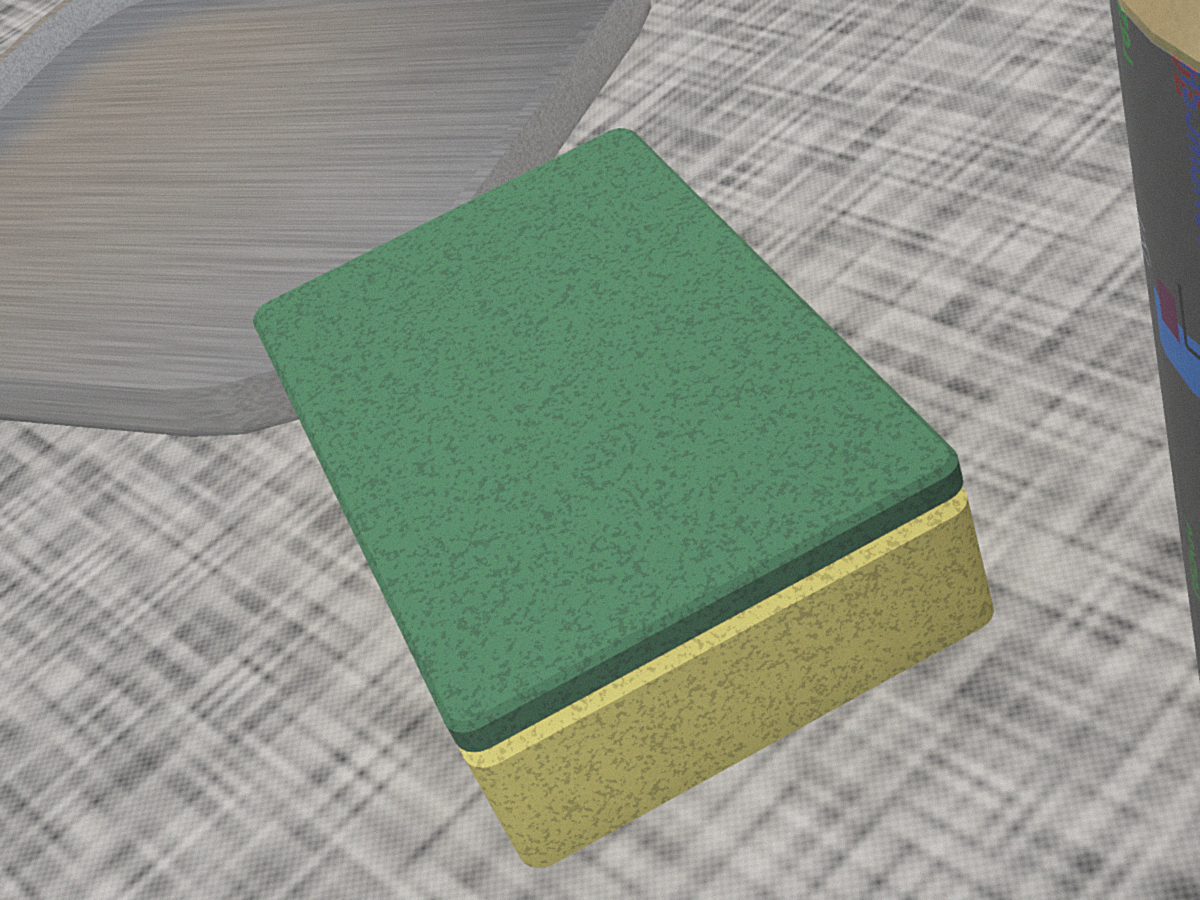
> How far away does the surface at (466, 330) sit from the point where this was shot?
It's 280mm away.
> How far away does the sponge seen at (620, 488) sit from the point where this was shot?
It's 241mm away.
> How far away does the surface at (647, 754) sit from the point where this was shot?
It's 232mm away.
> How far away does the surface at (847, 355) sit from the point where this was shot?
It's 248mm away.
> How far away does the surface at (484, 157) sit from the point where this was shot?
It's 376mm away.
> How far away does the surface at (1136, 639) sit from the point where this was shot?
It's 238mm away.
